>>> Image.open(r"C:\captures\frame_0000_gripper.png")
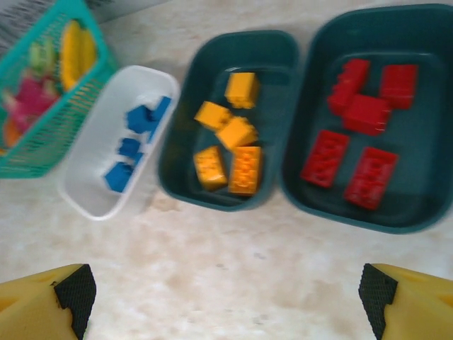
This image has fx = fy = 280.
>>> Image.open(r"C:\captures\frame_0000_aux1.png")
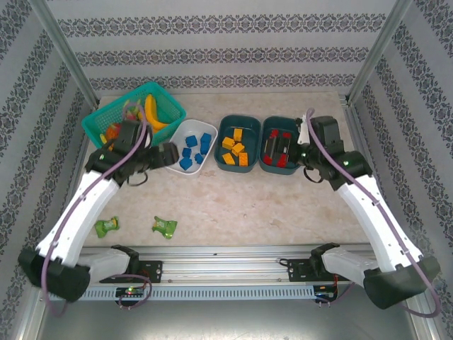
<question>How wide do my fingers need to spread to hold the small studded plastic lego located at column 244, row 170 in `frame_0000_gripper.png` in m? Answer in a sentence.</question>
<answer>To fit around the small studded plastic lego located at column 244, row 170 in `frame_0000_gripper.png`, the fingers should spread 0.038m.</answer>
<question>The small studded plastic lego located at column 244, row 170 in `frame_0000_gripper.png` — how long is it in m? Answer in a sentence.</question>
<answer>The longest measurement of the small studded plastic lego located at column 244, row 170 in `frame_0000_gripper.png` is around 0.067m.</answer>
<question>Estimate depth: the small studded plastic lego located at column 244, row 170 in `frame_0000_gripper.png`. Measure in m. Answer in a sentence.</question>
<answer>The estimated depth of the small studded plastic lego located at column 244, row 170 in `frame_0000_gripper.png` from the camera is 0.371m.</answer>
